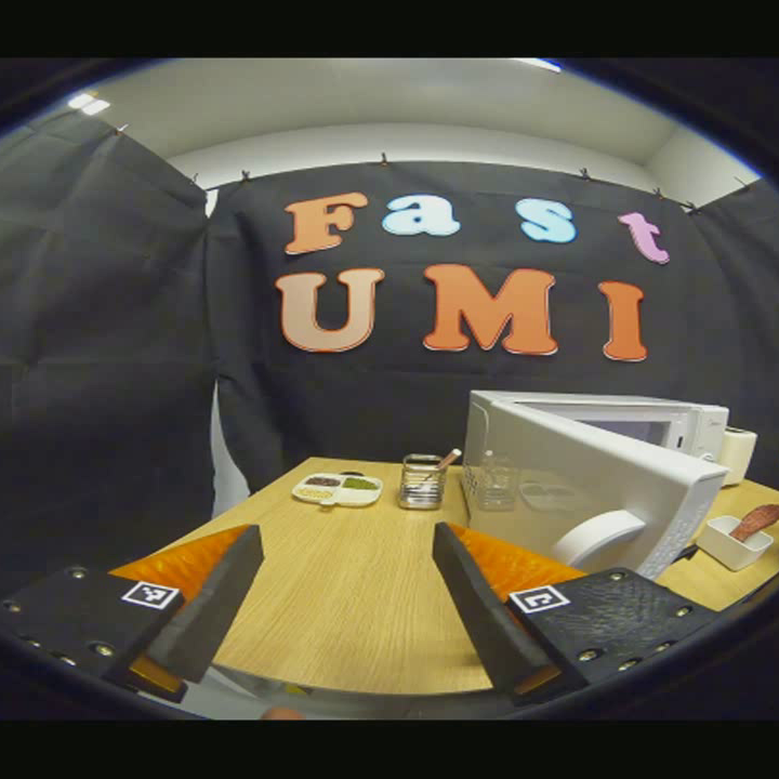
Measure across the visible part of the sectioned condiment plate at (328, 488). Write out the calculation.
Real size ≈ 16.3 cm
Edge pixels: (296, 486), (380, 493)
Apparent size = sqrt((380 - 296)^2 + (493 - 486)^2) = 84 px
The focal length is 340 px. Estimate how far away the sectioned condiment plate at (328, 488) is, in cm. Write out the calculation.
Depth = focal length * real size / apparent size = 340 * 16.3 / 84 = 66.0 cm
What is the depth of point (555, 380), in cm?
83.6
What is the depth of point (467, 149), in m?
0.929
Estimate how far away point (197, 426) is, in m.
1.025
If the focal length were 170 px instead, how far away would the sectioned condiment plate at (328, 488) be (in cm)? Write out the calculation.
Depth = focal length * real size / apparent size = 170 * 16.3 / 84 = 33.0 cm
